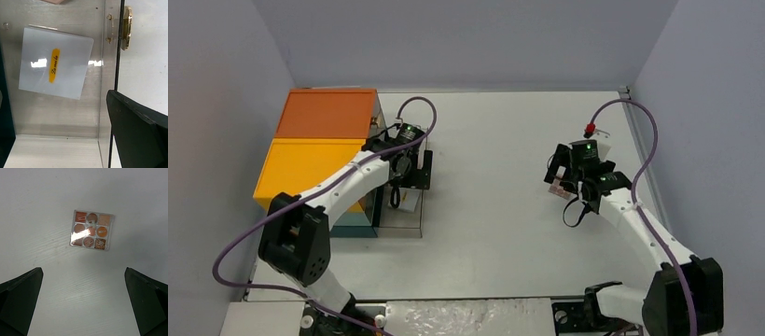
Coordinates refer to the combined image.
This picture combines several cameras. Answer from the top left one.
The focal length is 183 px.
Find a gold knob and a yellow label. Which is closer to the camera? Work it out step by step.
Gold knob: at (127, 27), depth ≈ 15.2 cm
Yellow label: at (54, 68), depth ≈ 22.3 cm
Comparison: 15.2 < 22.3
Closer to the camera: gold knob
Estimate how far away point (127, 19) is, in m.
0.151
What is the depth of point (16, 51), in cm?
22.2
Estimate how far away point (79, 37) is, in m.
0.207
